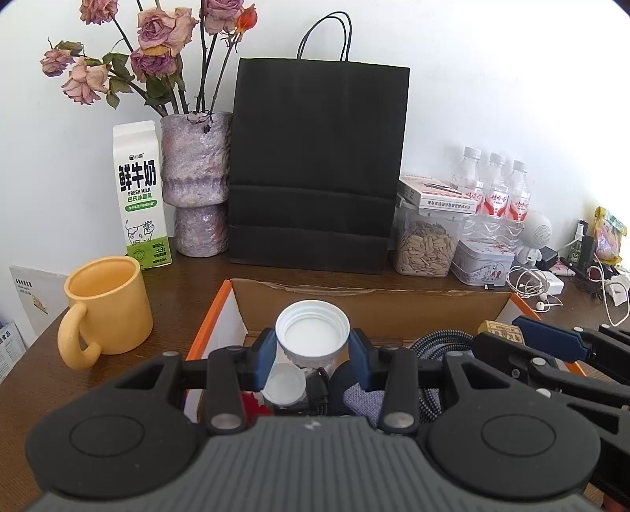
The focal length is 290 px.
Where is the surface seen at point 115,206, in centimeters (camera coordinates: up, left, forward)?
(12.9, 44.9, 55.1)

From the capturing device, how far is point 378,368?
3.87 inches

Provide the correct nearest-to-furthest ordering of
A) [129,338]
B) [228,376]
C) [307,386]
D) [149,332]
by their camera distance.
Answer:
[228,376], [307,386], [129,338], [149,332]

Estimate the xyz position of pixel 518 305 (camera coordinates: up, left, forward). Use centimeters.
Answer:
(-4.9, -23.8, 27.8)

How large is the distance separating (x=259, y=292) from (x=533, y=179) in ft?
2.01

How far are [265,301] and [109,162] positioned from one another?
52.6 centimetres

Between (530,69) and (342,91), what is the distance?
0.46m

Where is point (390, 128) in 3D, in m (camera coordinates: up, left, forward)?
(0.191, -0.108, 0.377)

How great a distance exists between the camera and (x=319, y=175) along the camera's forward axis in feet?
1.37

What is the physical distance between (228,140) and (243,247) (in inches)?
6.83

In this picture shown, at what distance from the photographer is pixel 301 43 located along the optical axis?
39.2 centimetres

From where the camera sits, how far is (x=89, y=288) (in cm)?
27.1

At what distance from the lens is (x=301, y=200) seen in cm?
43.4

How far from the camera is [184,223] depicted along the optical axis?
1.502ft

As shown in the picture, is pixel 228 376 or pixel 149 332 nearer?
pixel 228 376

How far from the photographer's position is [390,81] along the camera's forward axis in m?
0.35

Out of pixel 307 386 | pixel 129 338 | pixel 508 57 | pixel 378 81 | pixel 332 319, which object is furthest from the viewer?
pixel 508 57

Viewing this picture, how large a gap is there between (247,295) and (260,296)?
0.044 feet

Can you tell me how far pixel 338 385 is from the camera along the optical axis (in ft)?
0.69

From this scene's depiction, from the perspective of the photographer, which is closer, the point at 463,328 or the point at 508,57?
the point at 463,328

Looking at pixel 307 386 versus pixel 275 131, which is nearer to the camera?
pixel 307 386

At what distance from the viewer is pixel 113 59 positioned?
0.30 metres

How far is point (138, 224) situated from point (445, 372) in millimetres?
447
